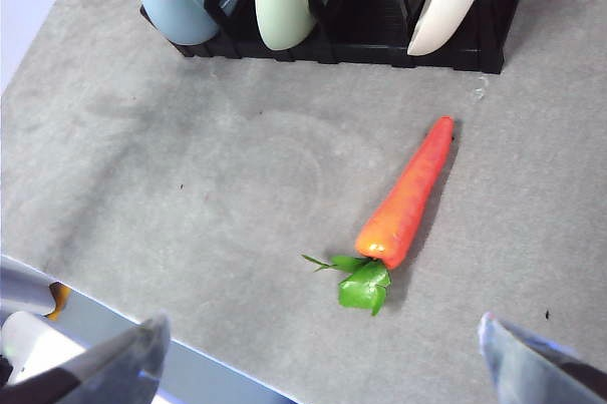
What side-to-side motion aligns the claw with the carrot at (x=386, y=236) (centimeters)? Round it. 5 to the right
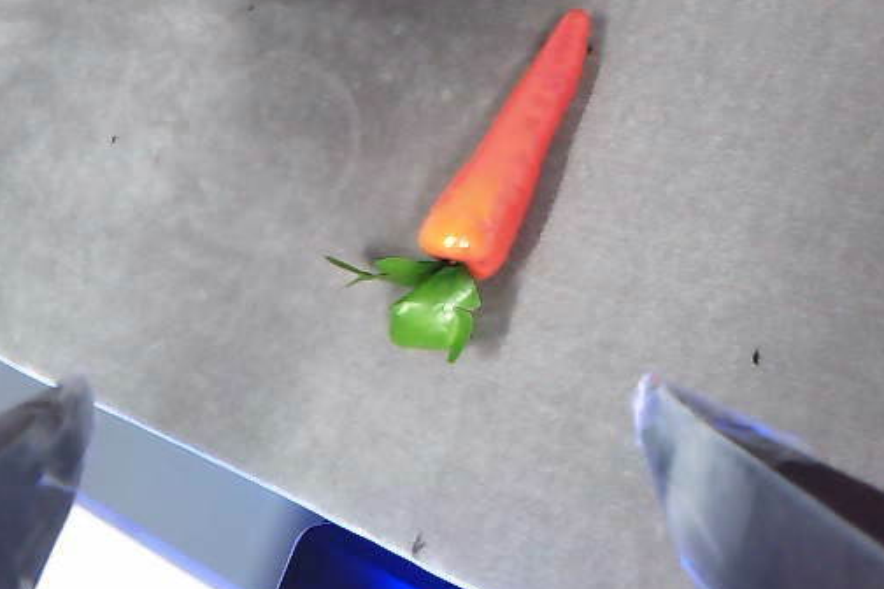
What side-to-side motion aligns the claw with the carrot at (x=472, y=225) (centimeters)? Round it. 5 to the right
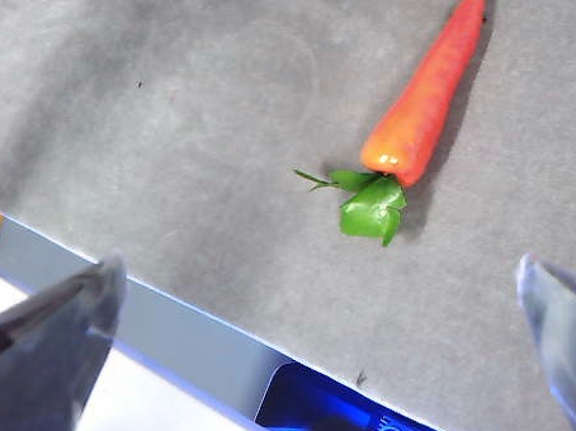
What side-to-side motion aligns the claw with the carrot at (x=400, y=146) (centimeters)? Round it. 5 to the right
